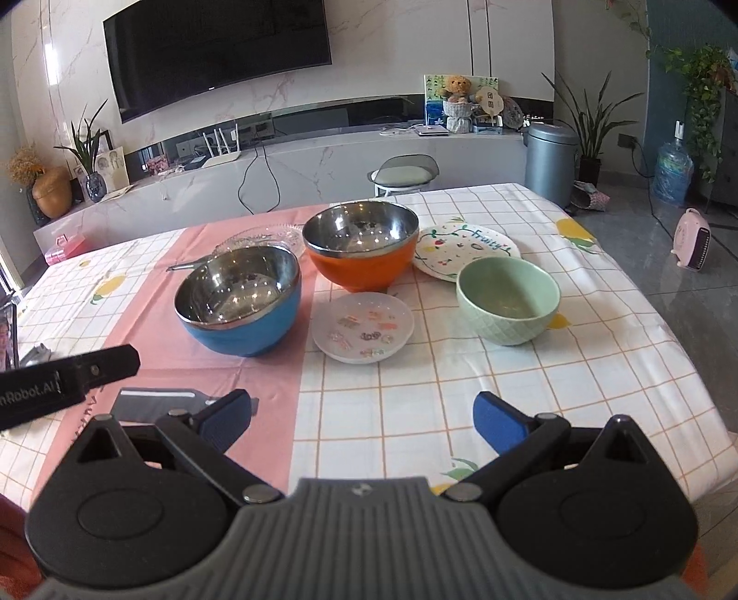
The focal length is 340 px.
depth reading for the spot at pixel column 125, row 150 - 1.55 meters
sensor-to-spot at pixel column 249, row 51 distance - 1.22 meters
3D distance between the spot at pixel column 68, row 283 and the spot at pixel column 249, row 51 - 1.36 meters
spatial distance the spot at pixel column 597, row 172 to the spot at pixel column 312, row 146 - 1.47 meters
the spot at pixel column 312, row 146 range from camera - 1.45 meters
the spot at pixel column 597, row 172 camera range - 1.42 meters
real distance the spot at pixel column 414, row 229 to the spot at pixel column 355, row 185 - 1.28 meters
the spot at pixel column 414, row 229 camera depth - 0.36 meters
